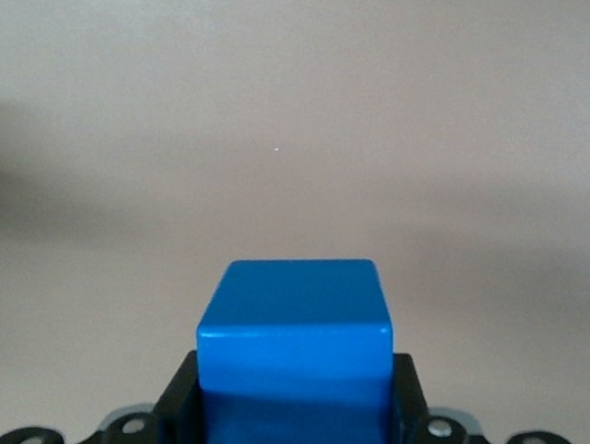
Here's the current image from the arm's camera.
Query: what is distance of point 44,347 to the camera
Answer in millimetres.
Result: 559
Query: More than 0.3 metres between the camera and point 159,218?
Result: Yep
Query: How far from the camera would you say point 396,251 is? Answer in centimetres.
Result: 49.2
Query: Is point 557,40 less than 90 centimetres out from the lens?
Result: Yep
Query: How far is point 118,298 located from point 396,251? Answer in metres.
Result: 0.273
